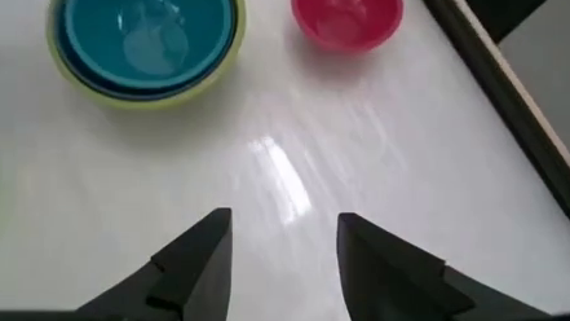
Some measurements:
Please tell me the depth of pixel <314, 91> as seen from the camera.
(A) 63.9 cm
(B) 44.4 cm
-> B
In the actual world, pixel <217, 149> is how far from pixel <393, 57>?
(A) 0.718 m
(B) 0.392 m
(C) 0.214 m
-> C
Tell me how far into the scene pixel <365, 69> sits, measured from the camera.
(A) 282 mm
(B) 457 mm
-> B
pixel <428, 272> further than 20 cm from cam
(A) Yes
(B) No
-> B
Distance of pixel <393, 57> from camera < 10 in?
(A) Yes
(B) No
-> B
